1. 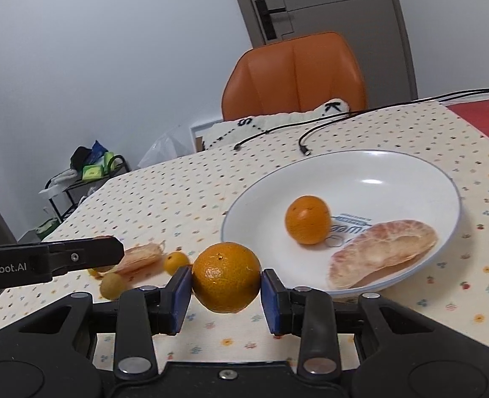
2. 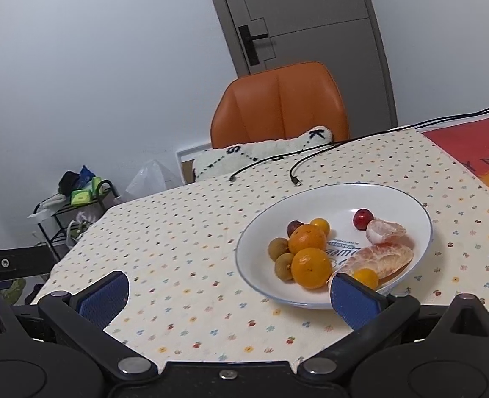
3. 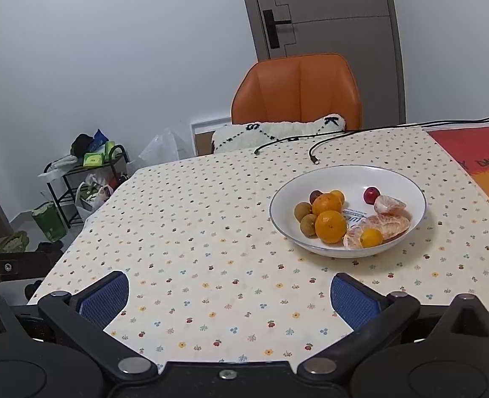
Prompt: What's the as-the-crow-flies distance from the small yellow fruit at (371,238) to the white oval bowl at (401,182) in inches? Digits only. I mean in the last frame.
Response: 5.6

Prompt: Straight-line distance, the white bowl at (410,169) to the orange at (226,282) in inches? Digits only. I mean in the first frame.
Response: 9.5

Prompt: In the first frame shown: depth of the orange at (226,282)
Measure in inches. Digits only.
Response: 5.2

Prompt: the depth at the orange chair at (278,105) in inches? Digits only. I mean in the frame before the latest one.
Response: 41.3

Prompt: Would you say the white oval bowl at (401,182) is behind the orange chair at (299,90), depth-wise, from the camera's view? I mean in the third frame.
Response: nope

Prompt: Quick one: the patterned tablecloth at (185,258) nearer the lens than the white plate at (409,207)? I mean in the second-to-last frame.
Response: nope

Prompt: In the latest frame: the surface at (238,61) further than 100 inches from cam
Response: nope

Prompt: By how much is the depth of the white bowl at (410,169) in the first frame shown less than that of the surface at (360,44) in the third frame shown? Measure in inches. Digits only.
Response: 54.3

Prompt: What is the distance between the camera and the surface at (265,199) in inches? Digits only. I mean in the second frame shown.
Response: 20.6

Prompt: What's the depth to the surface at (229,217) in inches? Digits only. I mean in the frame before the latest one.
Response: 19.7

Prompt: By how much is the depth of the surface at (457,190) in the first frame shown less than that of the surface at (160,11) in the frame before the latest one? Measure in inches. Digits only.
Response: 53.6

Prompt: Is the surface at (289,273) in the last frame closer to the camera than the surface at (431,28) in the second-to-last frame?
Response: yep

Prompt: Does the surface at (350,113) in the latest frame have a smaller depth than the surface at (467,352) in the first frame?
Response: nope

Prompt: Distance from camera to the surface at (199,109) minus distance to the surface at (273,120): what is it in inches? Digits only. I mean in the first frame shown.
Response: 36.1

